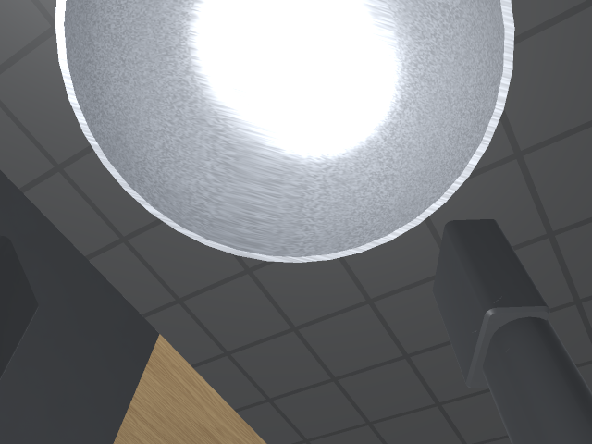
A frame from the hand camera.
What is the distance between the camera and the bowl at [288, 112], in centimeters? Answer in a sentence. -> In this image, the depth of the bowl at [288, 112] is roughly 23.1 cm.
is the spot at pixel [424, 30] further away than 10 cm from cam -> yep
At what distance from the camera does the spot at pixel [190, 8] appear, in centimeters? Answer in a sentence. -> The z-distance from the camera to the spot at pixel [190, 8] is 20.8 cm.
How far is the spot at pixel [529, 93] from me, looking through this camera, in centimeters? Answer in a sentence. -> The distance from the camera to the spot at pixel [529, 93] is 22.1 cm.
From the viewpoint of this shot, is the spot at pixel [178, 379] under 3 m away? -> yep
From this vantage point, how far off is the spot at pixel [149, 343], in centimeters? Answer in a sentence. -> The camera is separated from the spot at pixel [149, 343] by 81.8 cm.
